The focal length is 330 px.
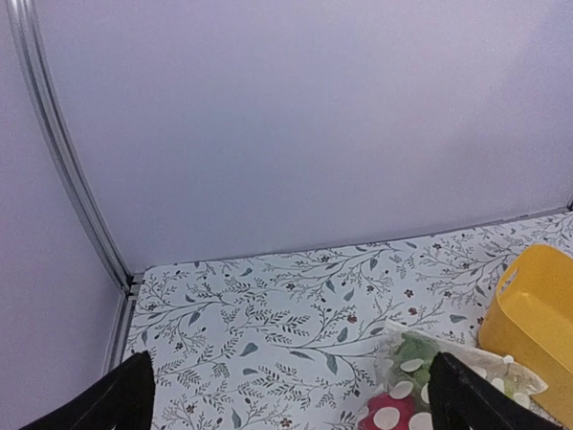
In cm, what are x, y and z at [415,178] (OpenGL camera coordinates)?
(24.5, 6.8, -58.3)

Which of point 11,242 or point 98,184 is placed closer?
point 11,242

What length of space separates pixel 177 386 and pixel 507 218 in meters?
0.80

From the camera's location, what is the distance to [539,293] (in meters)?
0.46

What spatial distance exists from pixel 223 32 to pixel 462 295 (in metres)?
0.58

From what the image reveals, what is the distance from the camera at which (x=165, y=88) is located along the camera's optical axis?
43.6 cm

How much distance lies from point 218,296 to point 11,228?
1.198 ft

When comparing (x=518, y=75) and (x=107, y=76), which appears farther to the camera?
(x=518, y=75)

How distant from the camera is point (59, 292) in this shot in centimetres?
42.1

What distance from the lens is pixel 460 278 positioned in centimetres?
55.2

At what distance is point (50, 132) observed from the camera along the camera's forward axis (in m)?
0.42

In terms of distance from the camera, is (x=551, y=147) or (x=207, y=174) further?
(x=551, y=147)

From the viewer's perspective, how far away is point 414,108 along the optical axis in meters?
0.50

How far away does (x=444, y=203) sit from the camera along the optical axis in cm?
62.9

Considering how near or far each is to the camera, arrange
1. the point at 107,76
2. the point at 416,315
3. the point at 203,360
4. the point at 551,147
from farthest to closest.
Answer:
1. the point at 551,147
2. the point at 416,315
3. the point at 203,360
4. the point at 107,76

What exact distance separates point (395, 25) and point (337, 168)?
25.7 cm

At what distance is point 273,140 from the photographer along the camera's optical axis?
1.669ft

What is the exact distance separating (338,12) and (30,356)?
0.64m

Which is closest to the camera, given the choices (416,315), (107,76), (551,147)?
(107,76)

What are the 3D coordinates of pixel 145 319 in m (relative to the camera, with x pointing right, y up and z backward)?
(-0.254, -0.188, -0.532)

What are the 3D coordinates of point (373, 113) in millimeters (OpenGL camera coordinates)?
(141, 164, -499)

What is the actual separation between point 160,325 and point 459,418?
1.764 feet

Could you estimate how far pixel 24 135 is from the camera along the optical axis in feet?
1.20
